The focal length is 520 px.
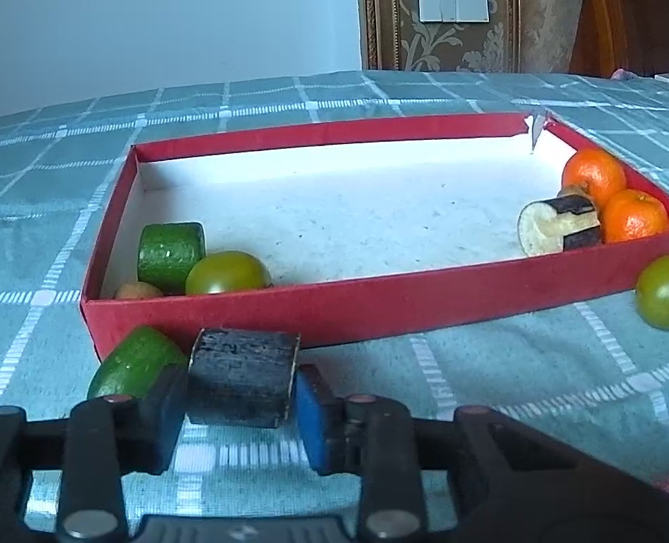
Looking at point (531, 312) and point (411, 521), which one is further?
point (531, 312)

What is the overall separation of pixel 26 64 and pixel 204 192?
24.67 inches

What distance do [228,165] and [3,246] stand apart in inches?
6.36

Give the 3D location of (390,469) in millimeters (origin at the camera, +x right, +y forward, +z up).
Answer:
(10, 79, -32)

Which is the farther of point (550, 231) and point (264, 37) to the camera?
point (264, 37)

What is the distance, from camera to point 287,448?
0.543 ft

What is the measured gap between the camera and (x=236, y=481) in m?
0.153

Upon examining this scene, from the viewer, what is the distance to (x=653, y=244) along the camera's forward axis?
0.223 metres

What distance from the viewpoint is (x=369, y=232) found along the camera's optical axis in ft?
0.939

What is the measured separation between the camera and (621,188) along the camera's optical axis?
274 millimetres

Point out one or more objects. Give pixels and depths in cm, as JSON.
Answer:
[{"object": "green tomato", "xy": [227, 274], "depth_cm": 19.7}, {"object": "green avocado", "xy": [134, 370], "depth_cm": 15.9}, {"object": "red tray", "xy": [397, 307], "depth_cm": 20.2}, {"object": "dark eggplant chunk", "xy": [242, 387], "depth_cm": 14.6}]

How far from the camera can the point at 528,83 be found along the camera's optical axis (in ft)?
2.132

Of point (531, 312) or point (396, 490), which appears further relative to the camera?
point (531, 312)

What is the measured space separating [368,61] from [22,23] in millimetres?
604

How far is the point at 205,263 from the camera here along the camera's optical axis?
0.201 metres

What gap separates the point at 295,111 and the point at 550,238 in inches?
13.38

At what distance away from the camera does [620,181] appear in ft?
0.901

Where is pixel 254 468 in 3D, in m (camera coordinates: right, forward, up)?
(-0.024, 0.158, -0.064)
